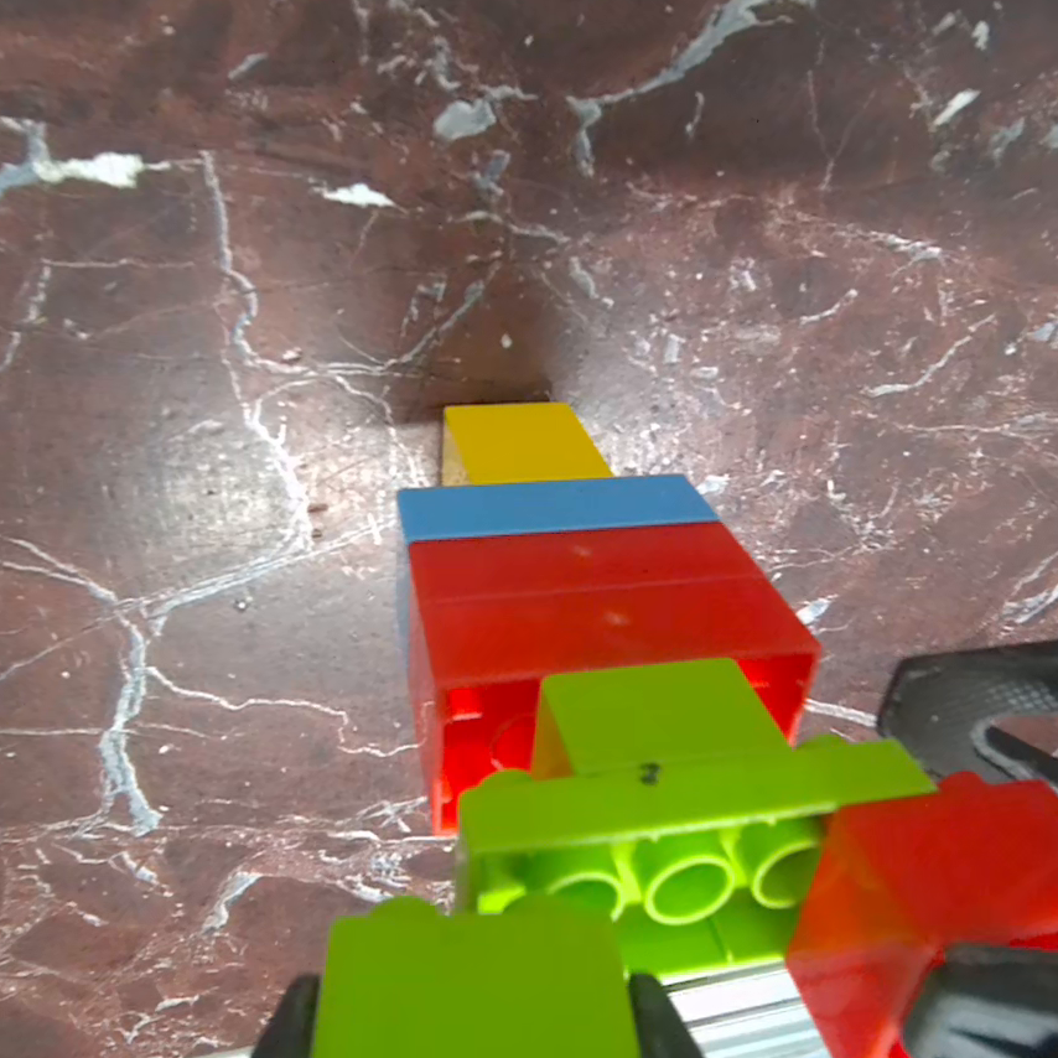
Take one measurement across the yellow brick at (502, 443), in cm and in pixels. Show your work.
Actual span ≈ 3.4 cm
Edges: (444, 446), (590, 440)
Apparent span = √((590 − 444)² + (446 − 440)²) = 146 px
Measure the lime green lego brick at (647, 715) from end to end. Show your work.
Actual span ≈ 3.3 cm
Edges: (538, 728), (761, 703)
Apparent span = √((761 − 538)² + (728 − 703)²) = 224 px
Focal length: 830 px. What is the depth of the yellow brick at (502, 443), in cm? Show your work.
Distance from the camera = focal length × actual span ÷ apparent span = 830 × 3.4 ÷ 146 = 19.3 cm
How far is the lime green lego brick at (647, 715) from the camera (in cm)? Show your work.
Distance from the camera = focal length × actual span ÷ apparent span = 830 × 3.3 ÷ 224 = 12.2 cm
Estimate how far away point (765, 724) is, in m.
0.119
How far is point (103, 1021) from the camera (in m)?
0.303
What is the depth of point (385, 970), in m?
0.085
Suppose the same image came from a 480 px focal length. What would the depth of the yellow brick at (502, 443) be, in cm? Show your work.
Distance from the camera = focal length × actual span ÷ apparent span = 480 × 3.4 ÷ 146 = 11.2 cm
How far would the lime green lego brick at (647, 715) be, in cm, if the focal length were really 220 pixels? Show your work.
Distance from the camera = focal length × actual span ÷ apparent span = 220 × 3.3 ÷ 224 = 3.2 cm
